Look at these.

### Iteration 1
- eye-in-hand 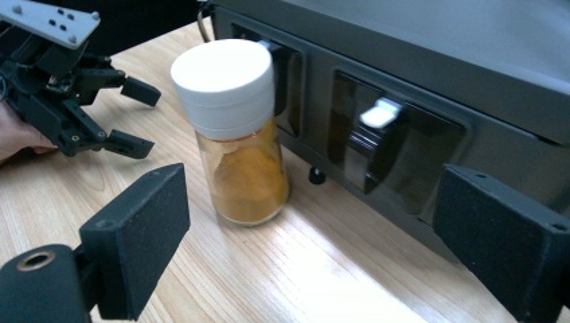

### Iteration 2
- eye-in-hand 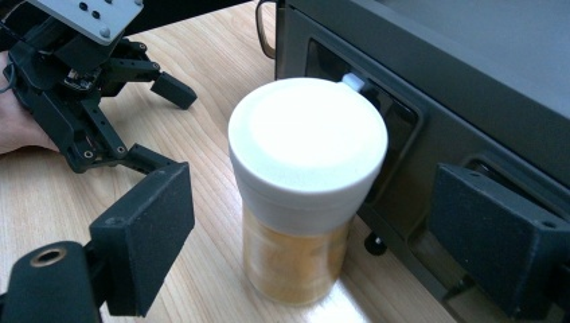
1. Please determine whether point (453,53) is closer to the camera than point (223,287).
yes
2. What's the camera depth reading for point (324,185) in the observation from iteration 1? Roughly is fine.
roughly 26 cm
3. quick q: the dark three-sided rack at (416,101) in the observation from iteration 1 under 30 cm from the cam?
yes
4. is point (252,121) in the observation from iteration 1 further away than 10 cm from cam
yes
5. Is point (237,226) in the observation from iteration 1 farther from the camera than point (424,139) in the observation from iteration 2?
yes
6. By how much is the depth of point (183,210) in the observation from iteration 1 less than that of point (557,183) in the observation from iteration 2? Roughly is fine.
2 cm
